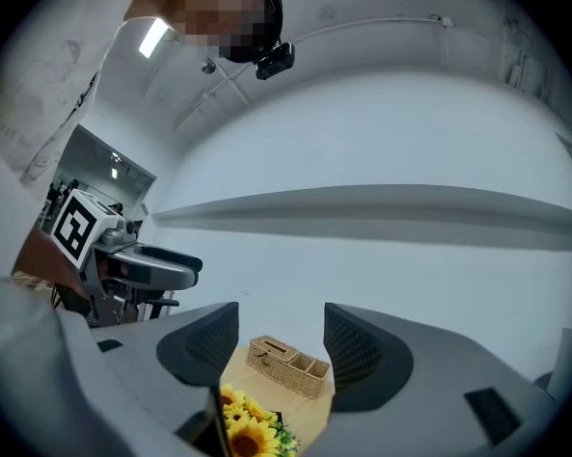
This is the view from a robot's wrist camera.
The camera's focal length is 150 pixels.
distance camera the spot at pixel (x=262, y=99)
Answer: 148.0 centimeters.
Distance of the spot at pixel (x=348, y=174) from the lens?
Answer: 52.4 centimeters.
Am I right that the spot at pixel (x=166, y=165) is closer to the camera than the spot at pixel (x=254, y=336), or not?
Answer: Nope.
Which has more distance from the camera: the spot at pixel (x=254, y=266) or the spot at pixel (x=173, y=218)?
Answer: The spot at pixel (x=173, y=218).
